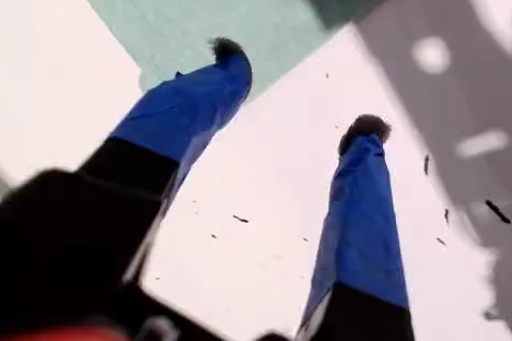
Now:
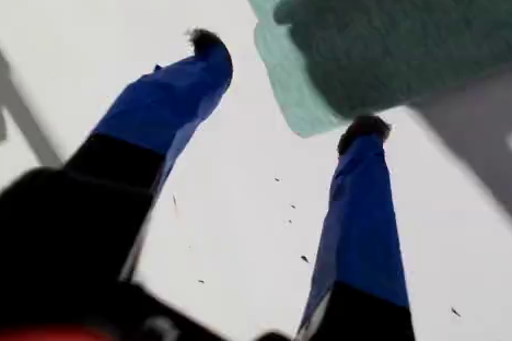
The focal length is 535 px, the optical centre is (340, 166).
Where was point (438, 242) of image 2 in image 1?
[267, 186]
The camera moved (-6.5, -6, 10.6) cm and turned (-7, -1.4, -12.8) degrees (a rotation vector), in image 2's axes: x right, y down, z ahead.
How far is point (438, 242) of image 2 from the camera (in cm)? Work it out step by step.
Match in image 1: (267, 186)
Lens distortion: small
Without the rotation = (267, 186) rotated by (7, 1.4, 12.8) degrees = (285, 106)
Shift in x = 285 - 438 = -153 px
Pixels from centre = 285 - 340 = -55 px
Depth = (focal length * move right - pixels from centre * move ahead) / shift = (535 * (-6.5) - (-55) * 10.6) / (-153) = (-3477.5 - (-583)) / (-153) = -2894.5 / (-153) = 18.9 cm
